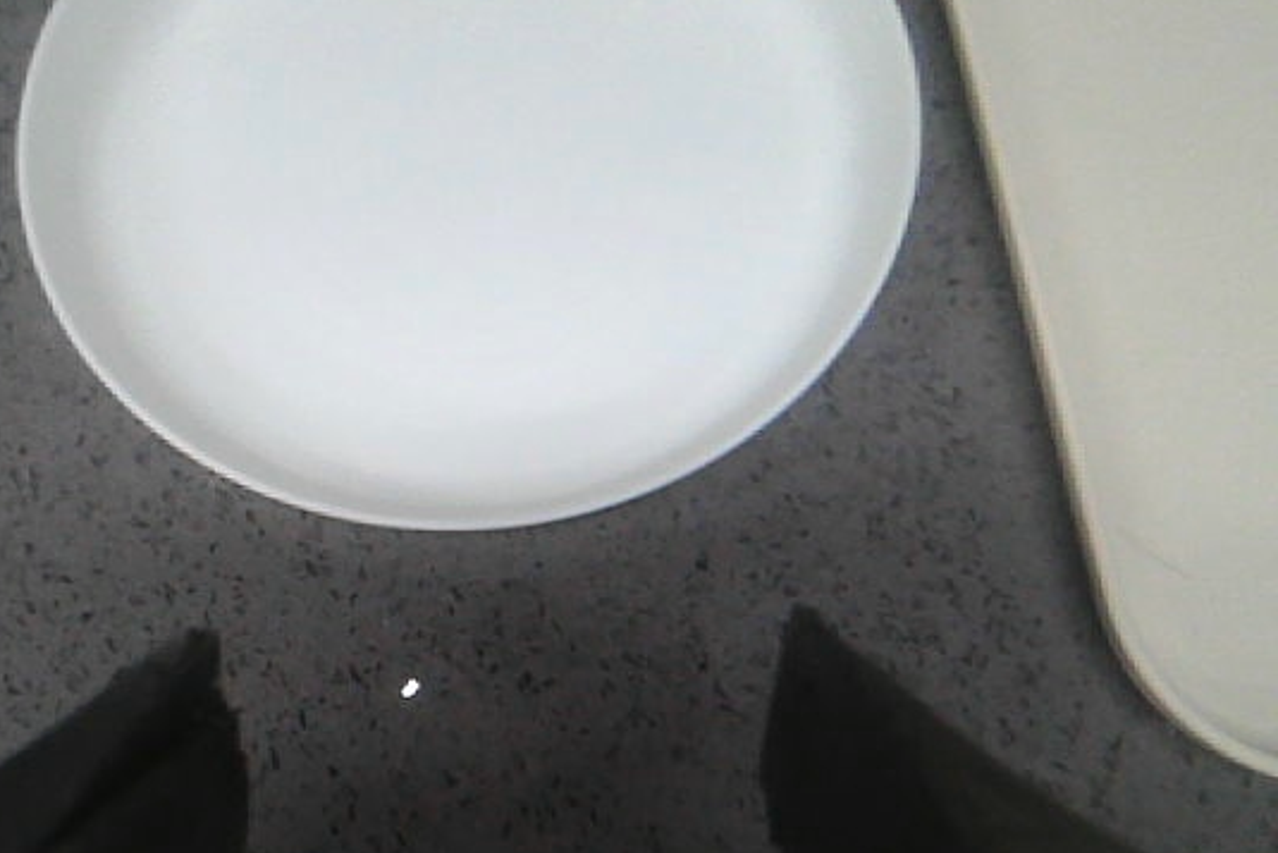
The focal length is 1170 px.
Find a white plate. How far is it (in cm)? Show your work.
Position in the image: (469, 194)
Edge pixels: (25, 229), (904, 229)
Span in pixels = 904 - 25 = 879 px
Actual span: about 17.4 cm
Distance = focal length * actual span / span in pixels = 1170 * 17.4 / 879 = 23.2 cm
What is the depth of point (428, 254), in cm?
25.2
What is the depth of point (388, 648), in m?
0.225
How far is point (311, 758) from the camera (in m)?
0.218
